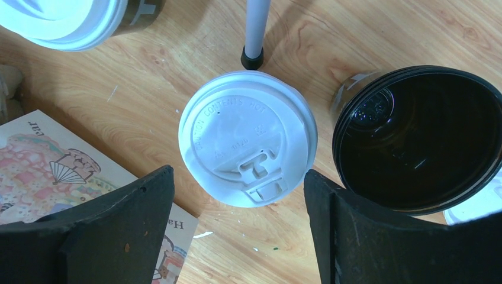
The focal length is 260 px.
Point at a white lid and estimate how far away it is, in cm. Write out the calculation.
Location: (249, 145)
Endpoints: (207, 83), (289, 192)
Apparent size = √((289 - 207)² + (192 - 83)²) = 136 px
Real size ≈ 8.5 cm
Distance from the camera = focal length × real size / apparent size = 260 × 8.5 / 136 = 16.2 cm
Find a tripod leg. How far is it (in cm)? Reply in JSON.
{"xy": [256, 29], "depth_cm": 16.2}
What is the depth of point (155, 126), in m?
0.271
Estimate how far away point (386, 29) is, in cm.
21.1
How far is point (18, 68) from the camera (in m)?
0.265
